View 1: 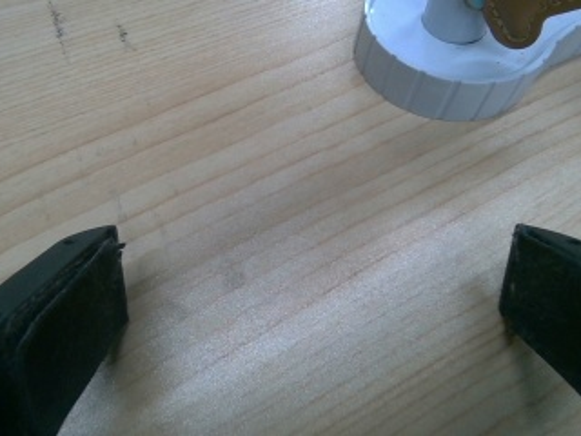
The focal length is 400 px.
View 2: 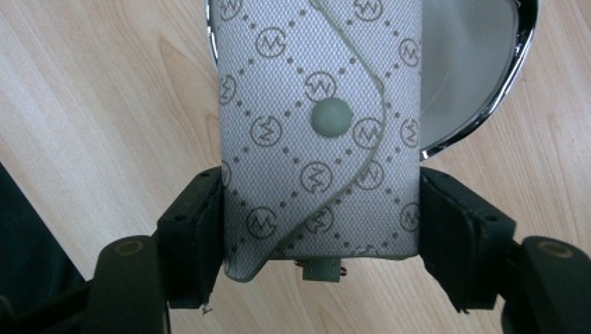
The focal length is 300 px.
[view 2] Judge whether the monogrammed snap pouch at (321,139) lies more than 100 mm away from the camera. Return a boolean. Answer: False
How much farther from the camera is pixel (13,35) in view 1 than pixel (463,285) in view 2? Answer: 68 mm
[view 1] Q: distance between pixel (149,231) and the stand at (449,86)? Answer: 94 mm
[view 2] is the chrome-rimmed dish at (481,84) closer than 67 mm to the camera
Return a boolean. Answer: False
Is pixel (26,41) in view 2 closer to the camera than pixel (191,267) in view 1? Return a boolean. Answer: False
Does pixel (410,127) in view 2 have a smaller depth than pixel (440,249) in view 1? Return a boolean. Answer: True
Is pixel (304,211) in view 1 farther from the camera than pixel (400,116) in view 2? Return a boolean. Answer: True
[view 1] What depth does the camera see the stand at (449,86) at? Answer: 115 mm
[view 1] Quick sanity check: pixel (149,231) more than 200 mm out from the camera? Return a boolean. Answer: False
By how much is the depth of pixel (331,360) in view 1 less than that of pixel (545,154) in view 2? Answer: 142 mm
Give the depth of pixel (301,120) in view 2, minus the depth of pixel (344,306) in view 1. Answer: -20 mm
